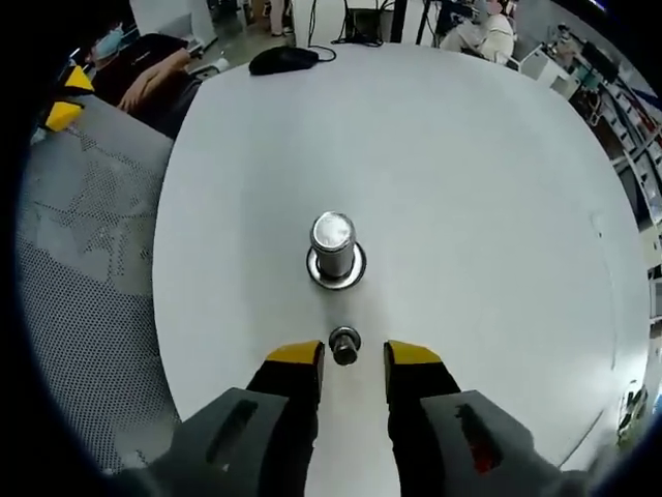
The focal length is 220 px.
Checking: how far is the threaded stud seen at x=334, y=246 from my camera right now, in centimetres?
8.6 cm
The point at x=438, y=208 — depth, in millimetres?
167 mm
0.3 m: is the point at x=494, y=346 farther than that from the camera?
no
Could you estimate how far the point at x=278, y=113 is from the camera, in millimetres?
206 mm
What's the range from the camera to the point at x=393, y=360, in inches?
3.3 in
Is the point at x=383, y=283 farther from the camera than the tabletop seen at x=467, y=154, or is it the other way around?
the tabletop seen at x=467, y=154
